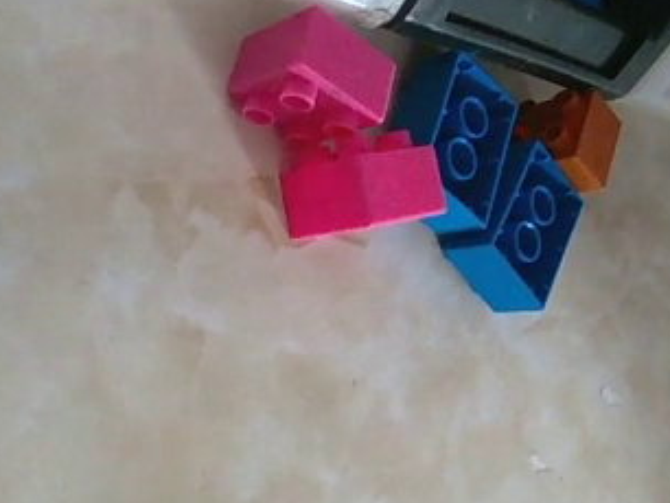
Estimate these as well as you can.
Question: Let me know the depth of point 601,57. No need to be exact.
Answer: about 303 millimetres

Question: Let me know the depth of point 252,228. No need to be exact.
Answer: about 236 millimetres

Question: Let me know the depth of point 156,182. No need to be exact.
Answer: about 216 millimetres

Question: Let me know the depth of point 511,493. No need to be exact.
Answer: about 299 millimetres

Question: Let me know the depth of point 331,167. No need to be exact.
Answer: about 229 millimetres

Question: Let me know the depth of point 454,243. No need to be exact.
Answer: about 278 millimetres

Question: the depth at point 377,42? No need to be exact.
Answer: about 278 millimetres

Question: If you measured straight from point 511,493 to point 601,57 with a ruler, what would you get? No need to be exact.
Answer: about 150 millimetres

